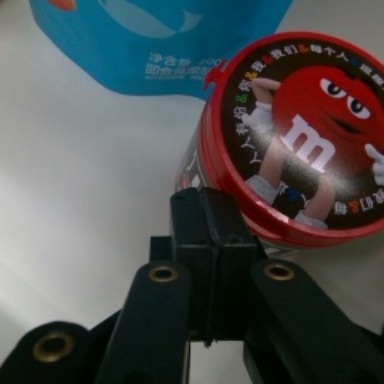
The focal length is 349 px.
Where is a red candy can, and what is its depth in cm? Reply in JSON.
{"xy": [319, 127], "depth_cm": 10.7}
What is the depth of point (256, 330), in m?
0.07
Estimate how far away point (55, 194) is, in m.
0.16
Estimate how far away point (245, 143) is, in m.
0.09
